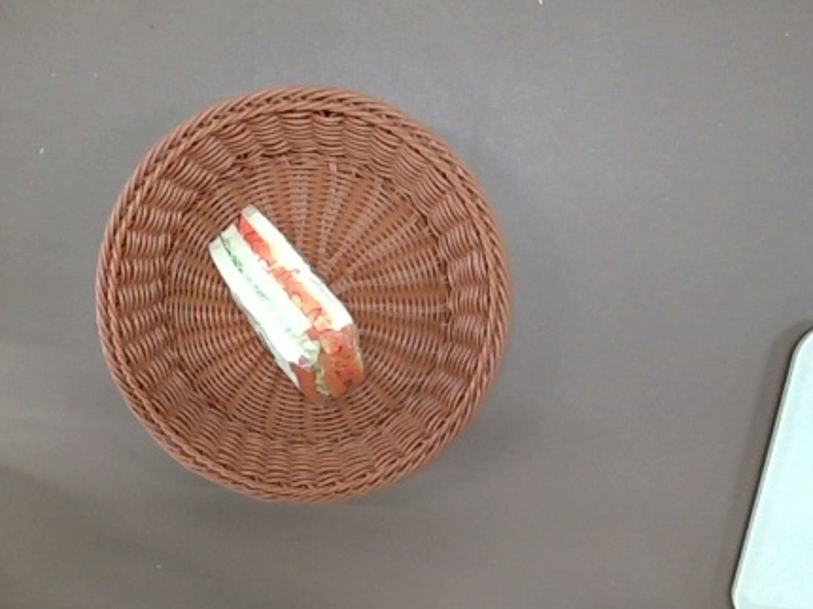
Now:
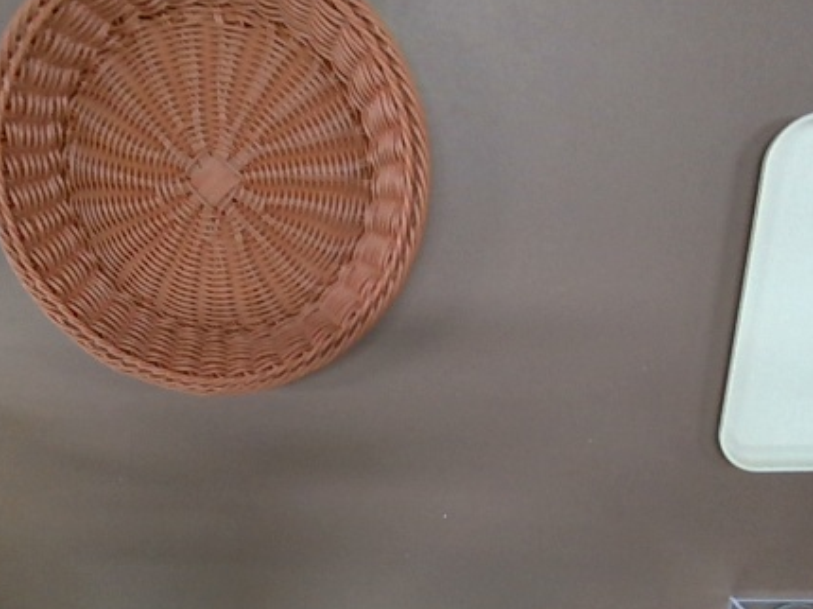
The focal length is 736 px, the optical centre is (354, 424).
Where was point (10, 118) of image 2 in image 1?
[133, 226]
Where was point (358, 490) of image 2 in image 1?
[389, 605]
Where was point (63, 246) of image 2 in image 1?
[153, 344]
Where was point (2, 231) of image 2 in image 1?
[104, 325]
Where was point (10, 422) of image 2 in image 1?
[60, 499]
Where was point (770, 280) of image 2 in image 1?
[790, 458]
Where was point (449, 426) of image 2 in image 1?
[484, 554]
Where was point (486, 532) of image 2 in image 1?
out of view
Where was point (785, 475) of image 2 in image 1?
out of view
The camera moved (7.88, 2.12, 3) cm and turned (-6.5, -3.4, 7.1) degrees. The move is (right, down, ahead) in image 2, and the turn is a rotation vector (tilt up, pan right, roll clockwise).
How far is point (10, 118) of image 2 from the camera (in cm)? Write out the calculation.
In image 1: (133, 226)
Lens distortion: small
Corrected for the turn = (133, 226) rotated by (6.5, 3.4, -7.1) degrees = (145, 165)
Shift in x = 145 - 10 = 135 px
Pixels from centre = 145 - 354 = -209 px
Depth = (focal length * move right - pixels from centre * move ahead) / shift = (736 * 7.88 - (-209) * 3) / 135 = (5799.68 - (-627)) / 135 = 6426.68 / 135 = 47.6 cm
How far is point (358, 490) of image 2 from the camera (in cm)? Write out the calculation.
In image 1: (389, 605)
Lens distortion: small
Corrected for the turn = (389, 605) rotated by (6.5, 3.4, -7.1) degrees = (448, 511)
Shift in x = 448 - 358 = 90 px
Pixels from centre = 448 - 354 = 94 px
Depth = (focal length * move right - pixels from centre * move ahead) / shift = (736 * 7.88 - 94 * 3) / 90 = (5799.68 - 282) / 90 = 5517.68 / 90 = 61.3 cm
